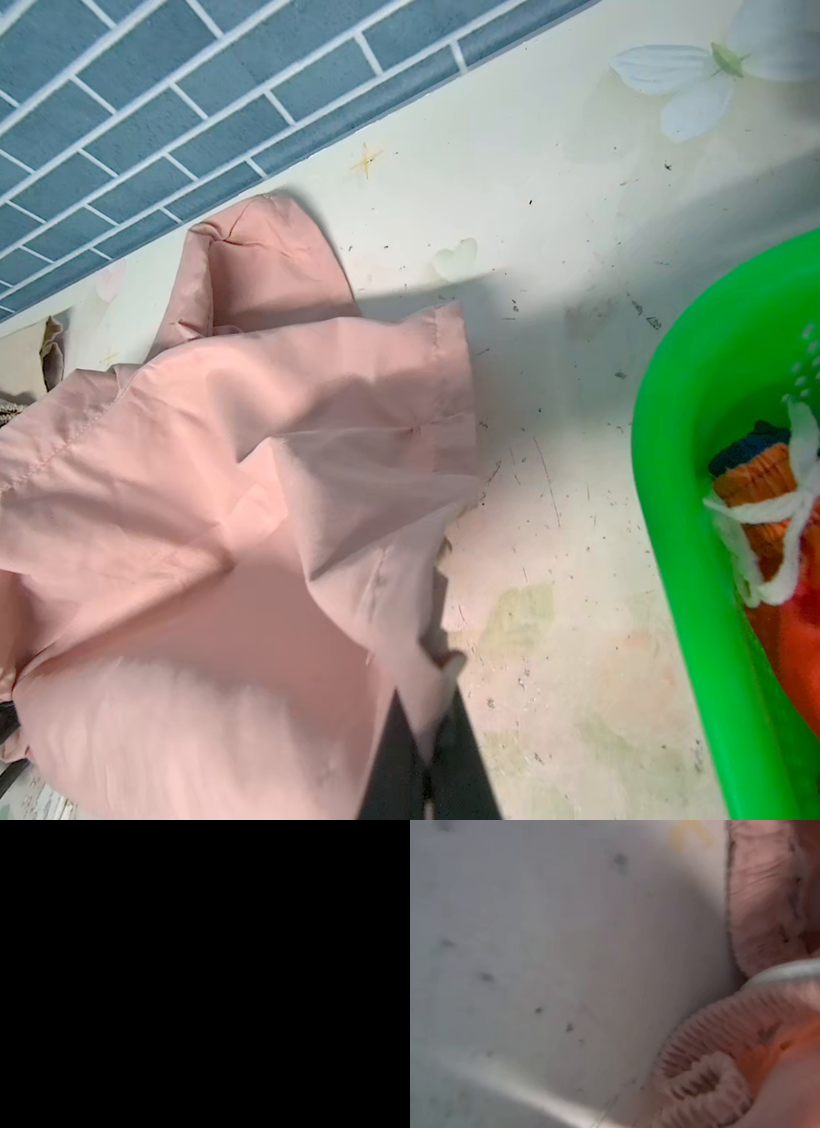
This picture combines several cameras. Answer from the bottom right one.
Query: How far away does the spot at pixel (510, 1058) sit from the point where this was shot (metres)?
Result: 0.075 m.
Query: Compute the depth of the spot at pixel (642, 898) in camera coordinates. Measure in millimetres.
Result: 86 mm.
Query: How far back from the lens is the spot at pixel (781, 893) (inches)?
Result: 4.4 in.
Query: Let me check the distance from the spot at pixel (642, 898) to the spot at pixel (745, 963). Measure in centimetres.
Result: 5.9 cm.
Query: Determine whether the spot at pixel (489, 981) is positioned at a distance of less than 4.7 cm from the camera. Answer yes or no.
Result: No.
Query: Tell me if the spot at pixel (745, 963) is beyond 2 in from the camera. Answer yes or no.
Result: Yes.
